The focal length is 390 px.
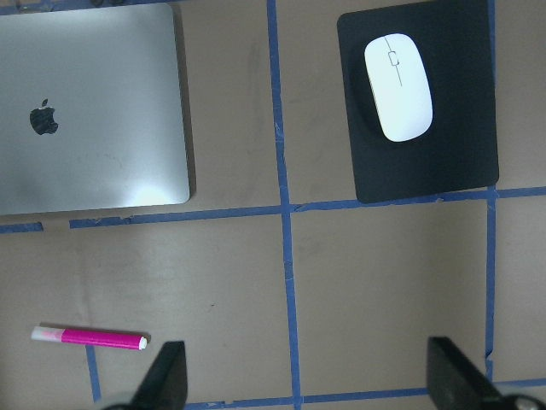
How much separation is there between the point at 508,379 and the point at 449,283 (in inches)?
5.94

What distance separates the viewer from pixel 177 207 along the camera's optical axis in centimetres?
45.3

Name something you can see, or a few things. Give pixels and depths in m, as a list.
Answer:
- mouse (398,86): 0.412 m

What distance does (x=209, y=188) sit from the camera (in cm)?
45.1

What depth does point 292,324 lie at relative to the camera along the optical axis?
475 millimetres

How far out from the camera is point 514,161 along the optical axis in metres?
0.450

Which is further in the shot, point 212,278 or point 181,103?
point 212,278

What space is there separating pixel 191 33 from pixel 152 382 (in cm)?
39.5

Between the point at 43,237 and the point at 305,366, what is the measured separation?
348 millimetres

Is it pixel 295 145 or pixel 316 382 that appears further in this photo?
pixel 316 382

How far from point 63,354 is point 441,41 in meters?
0.572

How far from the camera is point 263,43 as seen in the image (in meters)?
0.430

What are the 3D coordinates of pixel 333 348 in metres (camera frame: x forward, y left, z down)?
(0.480, -0.068, 0.178)

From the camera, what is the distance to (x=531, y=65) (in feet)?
1.428

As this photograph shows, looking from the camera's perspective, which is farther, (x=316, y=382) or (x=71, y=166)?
(x=316, y=382)

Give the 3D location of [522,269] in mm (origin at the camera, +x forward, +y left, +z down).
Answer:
(468, -291, 80)

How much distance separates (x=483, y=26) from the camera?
0.429 metres

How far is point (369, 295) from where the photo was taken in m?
0.471
